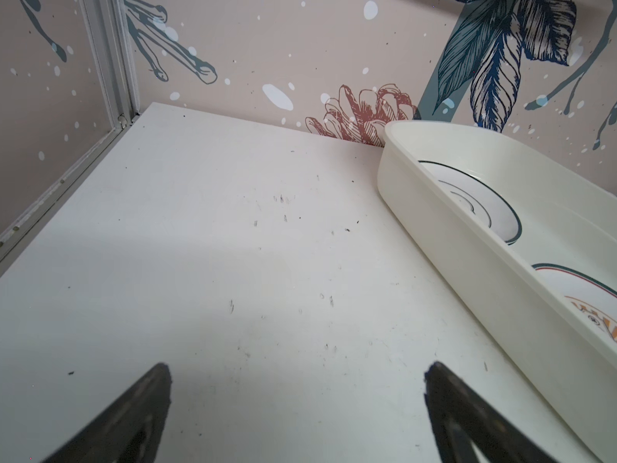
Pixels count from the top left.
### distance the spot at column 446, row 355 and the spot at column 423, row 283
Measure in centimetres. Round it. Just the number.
8

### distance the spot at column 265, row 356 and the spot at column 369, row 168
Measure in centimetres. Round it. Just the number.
37

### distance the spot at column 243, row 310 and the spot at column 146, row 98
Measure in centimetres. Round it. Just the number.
44

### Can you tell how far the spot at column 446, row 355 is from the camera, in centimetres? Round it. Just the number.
26

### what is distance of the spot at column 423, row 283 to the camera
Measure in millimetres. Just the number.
318

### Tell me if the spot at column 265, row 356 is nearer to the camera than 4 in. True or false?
false

